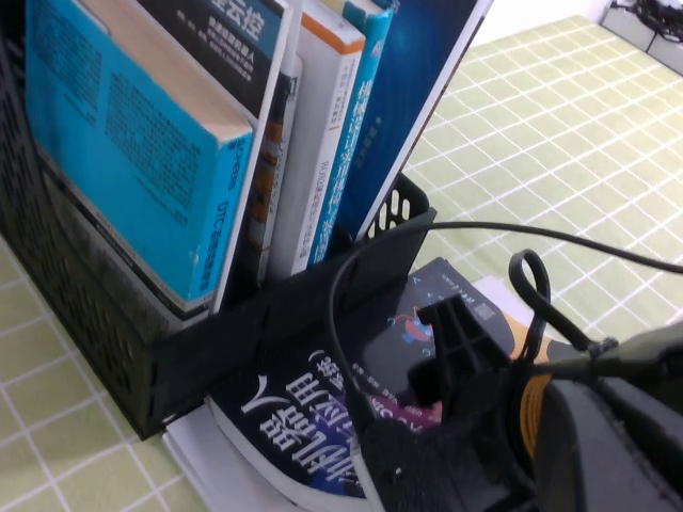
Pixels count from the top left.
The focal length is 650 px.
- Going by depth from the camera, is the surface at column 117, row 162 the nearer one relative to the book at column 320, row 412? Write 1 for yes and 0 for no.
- 1
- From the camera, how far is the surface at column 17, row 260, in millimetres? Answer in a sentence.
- The depth of the surface at column 17, row 260 is 543 millimetres.
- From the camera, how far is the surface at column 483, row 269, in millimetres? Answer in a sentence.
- From where the picture was taken, the surface at column 483, row 269 is about 637 millimetres away.
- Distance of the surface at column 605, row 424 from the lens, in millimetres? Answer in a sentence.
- The surface at column 605, row 424 sits 94 millimetres from the camera.
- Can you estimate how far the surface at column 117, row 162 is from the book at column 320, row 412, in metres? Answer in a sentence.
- The book at column 320, row 412 and the surface at column 117, row 162 are 0.226 metres apart.
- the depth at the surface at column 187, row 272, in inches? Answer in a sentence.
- The range from the camera to the surface at column 187, row 272 is 14.0 inches.
